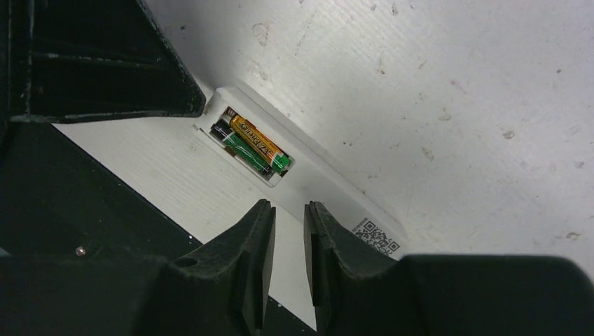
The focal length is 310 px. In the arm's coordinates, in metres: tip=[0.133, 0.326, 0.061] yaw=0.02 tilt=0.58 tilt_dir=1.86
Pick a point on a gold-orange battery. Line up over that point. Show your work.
Gold-orange battery: pixel (277, 159)
Going straight down, the gripper lands at: (299, 181)
Gap right in the image ≈ -0.012 m
Gap up in the image ≈ 0.014 m
Image right, in the arm's axes = (cos(yaw), sin(yaw)) = (cos(0.02), sin(0.02)) = (1.000, 0.020)
Image up, in the arm's axes = (-sin(yaw), cos(yaw)) = (-0.020, 1.000)
Move = gap right × image right + gap up × image up = -0.012 × (1.000, 0.020) + 0.014 × (-0.020, 1.000) = (-0.012, 0.014) m
Target = tip + move = (0.133, 0.326) + (-0.012, 0.014) = (0.121, 0.340) m
Length of the move = √((-0.012)² + 0.014²) = 0.018 m
Lined up before the move (within 0.02 m)? 0.018 < 0.02, so yes
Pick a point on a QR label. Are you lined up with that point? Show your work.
QR label: pixel (365, 230)
Going straight down, the gripper lands at: (299, 181)
Gap right in the image ≈ 0.041 m
Gap up in the image ≈ -0.029 m
Image right, in the arm's axes = (cos(yaw), sin(yaw)) = (cos(0.02), sin(0.02)) = (1.000, 0.020)
Image up, in the arm's axes = (-sin(yaw), cos(yaw)) = (-0.020, 1.000)
Move = gap right × image right + gap up × image up = 0.041 × (1.000, 0.020) + (-0.029) × (-0.020, 1.000) = (0.042, -0.028) m
Target = tip + move = (0.133, 0.326) + (0.042, -0.028) = (0.175, 0.298) m
Length of the move = √(0.042² + (-0.028)²) = 0.050 m
Lined up (within 0.02 m)? 0.050 ≥ 0.02, so no
